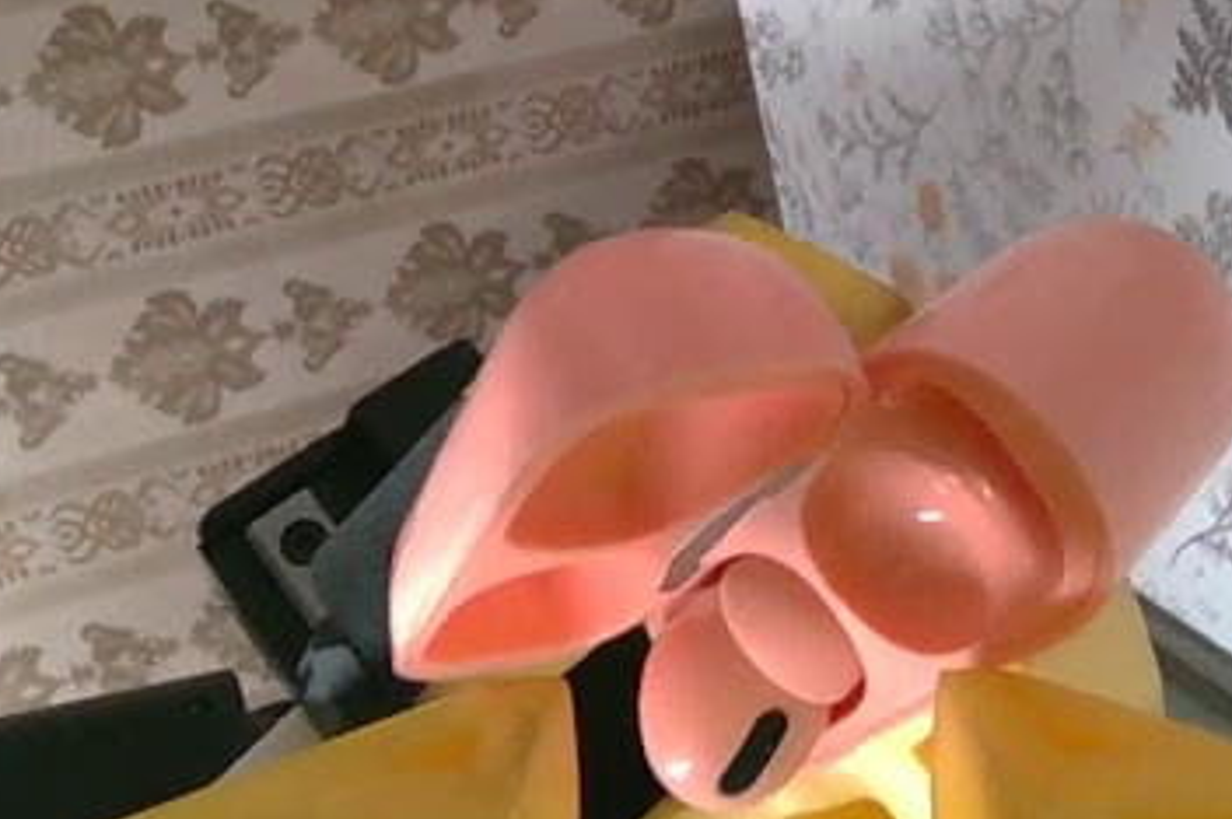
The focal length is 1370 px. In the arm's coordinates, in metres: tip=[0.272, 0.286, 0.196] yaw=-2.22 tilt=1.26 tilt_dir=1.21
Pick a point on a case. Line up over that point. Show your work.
Case: at (1062, 390)
Where the gripper would land: (894, 687)
Gap right in the picture: about 0.000 m
Gap up in the picture: about 0.029 m
Picture right, in the arm's axes = (cos(yaw), sin(yaw)) = (cos(-2.22), sin(-2.22)) = (-0.605, -0.797)
Picture up, in the arm's axes = (-sin(yaw), cos(yaw)) = (0.797, -0.605)
Move = gap right * picture right + gap up * picture up = 0.000 * (-0.605, -0.797) + 0.029 * (0.797, -0.605) = (0.023, -0.018) m
Target = tip + move = (0.272, 0.286) + (0.023, -0.018) = (0.295, 0.268) m
Distance to move = sqrt(0.023^2 + (-0.018)^2) = 0.029 m
Lined up before moving (within 0.02 m)? 0.029 >= 0.02, so no
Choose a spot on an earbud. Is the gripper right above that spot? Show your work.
Earbud: at (747, 687)
Where the gripper would land: (894, 687)
Gap right in the picture: about -0.007 m
Gap up in the picture: about -0.007 m
Picture right, in the arm's axes = (cos(yaw), sin(yaw)) = (cos(-2.22), sin(-2.22)) = (-0.605, -0.797)
Picture up, in the arm's axes = (-sin(yaw), cos(yaw)) = (0.797, -0.605)
Move = gap right * picture right + gap up * picture up = -0.007 * (-0.605, -0.797) + (-0.007) * (0.797, -0.605) = (-0.001, 0.010) m
Target = tip + move = (0.272, 0.286) + (-0.001, 0.010) = (0.271, 0.296) m
Distance to move = sqrt((-0.001)^2 + 0.010^2) = 0.010 m
Lined up (within 0.02 m)? 0.010 < 0.02, so yes
